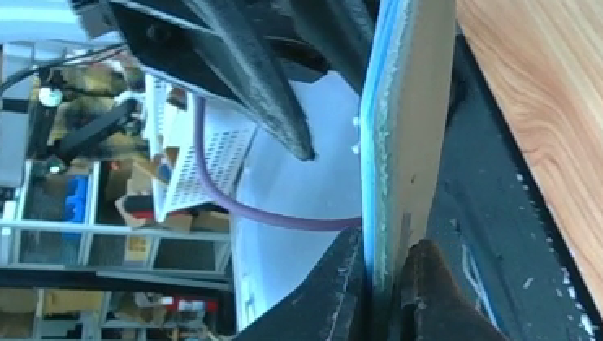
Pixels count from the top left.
<question>What's the distance between the spot at (246, 185) and the spot at (316, 124) (centimetres)?</question>
<answer>29.2 cm</answer>
<question>Is the camera closer to the spot at (267, 106) than to the spot at (64, 198)? Return a boolean.</question>
<answer>true</answer>
<question>Find the difference in distance from the camera, the spot at (7, 317) versus the spot at (574, 293). Measure in centimetres.</question>
<answer>480.5 cm</answer>
<question>In terms of distance to the camera, which is greater: the spot at (316, 124) or the spot at (246, 185)?</question>
<answer>the spot at (246, 185)</answer>
<question>depth of the spot at (347, 104)
Measure in centimetres.</question>
<answer>66.0 cm</answer>
<question>Distance, the spot at (7, 317) to the spot at (64, 198) (centimetres)?</question>
<answer>130.0 cm</answer>
